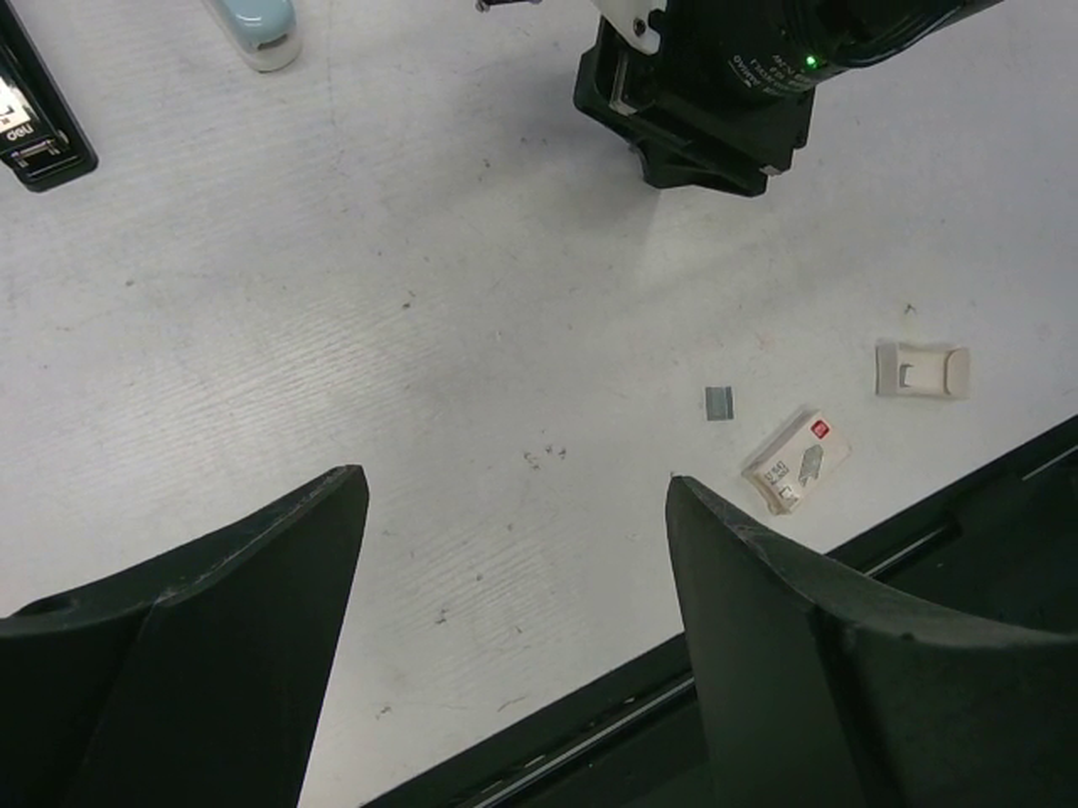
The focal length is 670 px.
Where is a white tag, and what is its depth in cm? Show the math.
Position in the image: (797, 463)
Opposite edges: (761, 494), (831, 424)
Apparent span = √((831 − 761)² + (494 − 424)²) = 99 px
Physical span ≈ 5.4 cm
Depth = focal length × physical span ÷ apparent span = 670 × 5.4 ÷ 99 = 36.5 cm
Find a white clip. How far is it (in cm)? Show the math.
Position in the image: (923, 369)
Opposite edges: (920, 396), (923, 346)
Apparent span = √((923 − 920)² + (396 − 346)²) = 50 px
Physical span ≈ 3.1 cm
Depth = focal length × physical span ÷ apparent span = 670 × 3.1 ÷ 50 = 41.5 cm
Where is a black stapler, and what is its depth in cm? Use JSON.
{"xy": [34, 127], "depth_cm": 26.7}
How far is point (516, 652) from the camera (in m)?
0.331
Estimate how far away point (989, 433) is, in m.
0.398
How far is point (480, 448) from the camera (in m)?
0.332
